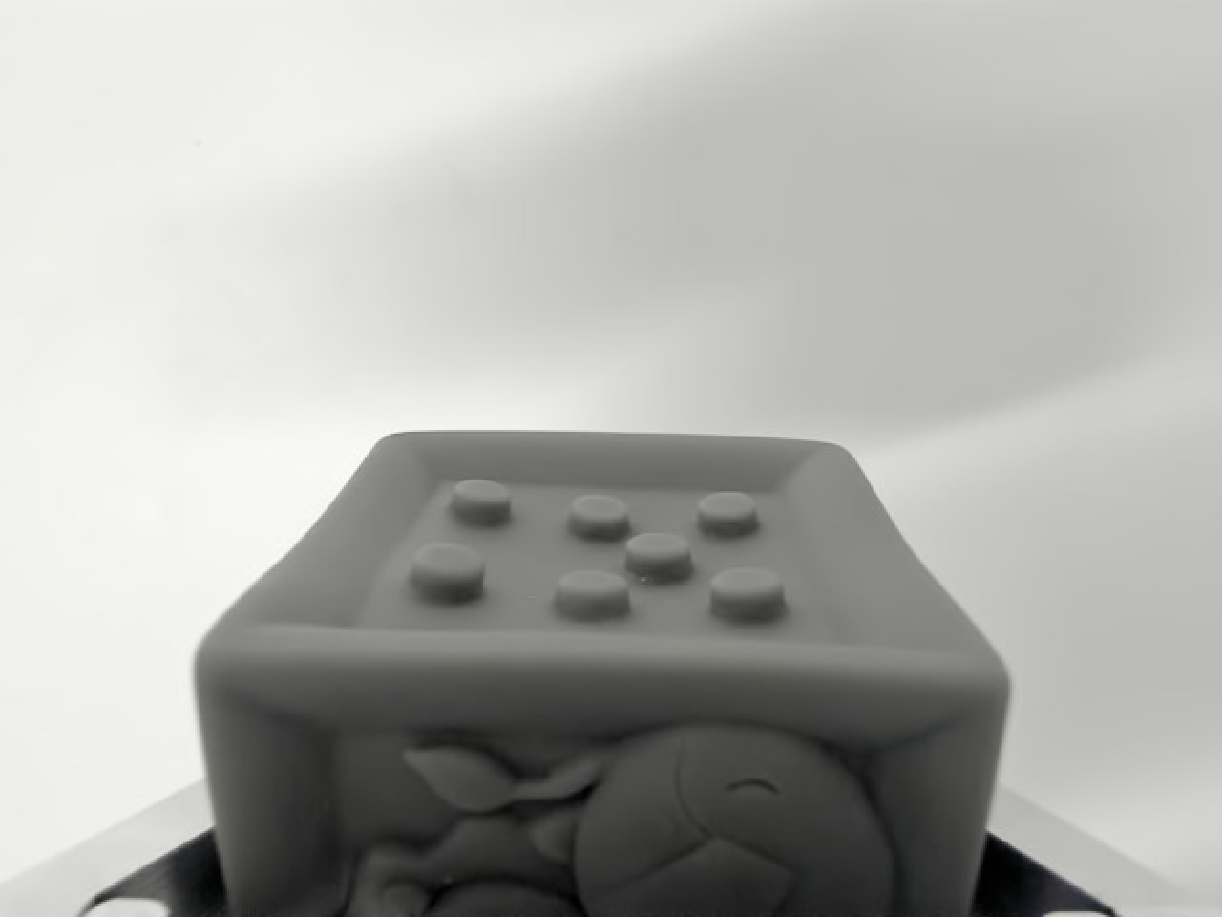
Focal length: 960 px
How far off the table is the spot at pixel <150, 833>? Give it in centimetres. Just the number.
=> 14.1
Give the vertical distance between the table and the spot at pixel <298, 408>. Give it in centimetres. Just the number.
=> 0.0
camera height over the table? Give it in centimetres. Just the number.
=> 20.8
